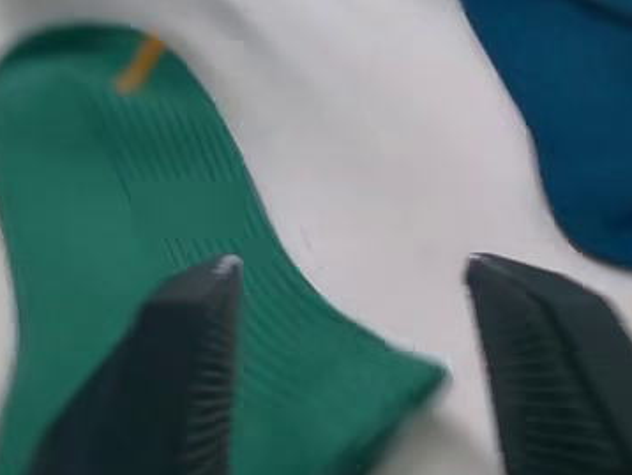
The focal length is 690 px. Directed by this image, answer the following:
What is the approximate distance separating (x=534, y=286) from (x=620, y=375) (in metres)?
0.016

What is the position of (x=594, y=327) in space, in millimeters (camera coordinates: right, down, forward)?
(29, 9, 72)

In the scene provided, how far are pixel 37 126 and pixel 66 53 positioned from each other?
0.038 metres

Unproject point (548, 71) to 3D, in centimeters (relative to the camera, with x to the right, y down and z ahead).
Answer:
(8.5, -6.1, 25.3)

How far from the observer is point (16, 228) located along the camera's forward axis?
20.2cm

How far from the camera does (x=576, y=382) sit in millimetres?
67

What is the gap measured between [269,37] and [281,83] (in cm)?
2.7

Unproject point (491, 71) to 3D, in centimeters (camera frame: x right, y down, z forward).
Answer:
(6.5, -6.1, 25.5)

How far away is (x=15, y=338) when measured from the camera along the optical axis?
187 mm

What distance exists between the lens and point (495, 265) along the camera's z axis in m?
0.090

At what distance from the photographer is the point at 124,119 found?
0.223m

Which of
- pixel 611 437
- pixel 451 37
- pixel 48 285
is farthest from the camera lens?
pixel 451 37

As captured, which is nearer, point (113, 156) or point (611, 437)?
point (611, 437)

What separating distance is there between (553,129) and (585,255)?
5.2cm

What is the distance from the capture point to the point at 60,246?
0.643 ft

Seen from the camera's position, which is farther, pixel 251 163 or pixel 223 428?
pixel 251 163

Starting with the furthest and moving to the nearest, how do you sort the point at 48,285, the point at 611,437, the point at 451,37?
the point at 451,37
the point at 48,285
the point at 611,437

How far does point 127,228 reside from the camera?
0.195 metres

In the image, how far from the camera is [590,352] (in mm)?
69

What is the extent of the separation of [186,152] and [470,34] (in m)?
0.125

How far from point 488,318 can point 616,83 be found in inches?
7.33

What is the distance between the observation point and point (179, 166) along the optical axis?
214 mm

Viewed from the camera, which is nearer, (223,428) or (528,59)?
(223,428)
